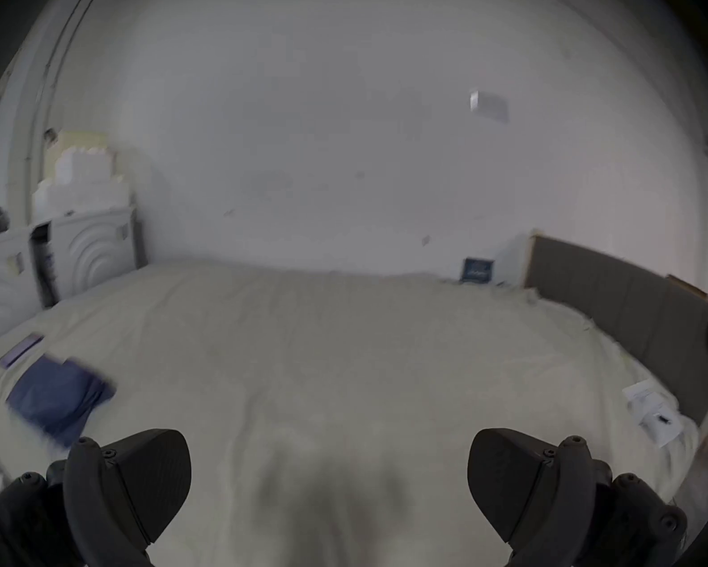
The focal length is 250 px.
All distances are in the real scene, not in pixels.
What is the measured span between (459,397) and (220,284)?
812 mm

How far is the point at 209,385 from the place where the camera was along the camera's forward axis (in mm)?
343

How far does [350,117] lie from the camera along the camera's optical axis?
1.057 meters

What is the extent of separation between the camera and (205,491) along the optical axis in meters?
0.178

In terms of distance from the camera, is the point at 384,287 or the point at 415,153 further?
the point at 415,153

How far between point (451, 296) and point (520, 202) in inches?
31.47

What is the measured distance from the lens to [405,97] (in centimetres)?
103.4

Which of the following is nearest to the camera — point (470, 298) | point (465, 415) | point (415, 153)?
point (465, 415)

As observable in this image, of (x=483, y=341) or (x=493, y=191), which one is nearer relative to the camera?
(x=483, y=341)

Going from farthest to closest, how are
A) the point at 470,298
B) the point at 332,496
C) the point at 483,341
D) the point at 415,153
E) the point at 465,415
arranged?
the point at 415,153, the point at 470,298, the point at 483,341, the point at 465,415, the point at 332,496

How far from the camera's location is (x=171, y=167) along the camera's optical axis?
3.467 feet

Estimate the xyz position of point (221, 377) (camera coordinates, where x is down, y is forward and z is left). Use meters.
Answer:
(0.157, 0.370, 0.225)

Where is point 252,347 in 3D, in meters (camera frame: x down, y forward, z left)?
(0.128, 0.474, 0.205)

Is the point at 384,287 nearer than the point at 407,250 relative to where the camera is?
Yes

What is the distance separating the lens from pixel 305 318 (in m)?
0.626

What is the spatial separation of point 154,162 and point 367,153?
1.177 m

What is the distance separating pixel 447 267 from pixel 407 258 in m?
0.226

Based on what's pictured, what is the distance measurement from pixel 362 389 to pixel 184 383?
0.306m

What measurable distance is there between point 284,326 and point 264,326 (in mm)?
48

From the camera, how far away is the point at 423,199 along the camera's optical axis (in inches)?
46.48

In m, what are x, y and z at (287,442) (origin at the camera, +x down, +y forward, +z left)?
(0.203, 0.274, 0.083)

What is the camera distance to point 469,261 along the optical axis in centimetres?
126.8

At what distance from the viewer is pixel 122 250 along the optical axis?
987 mm
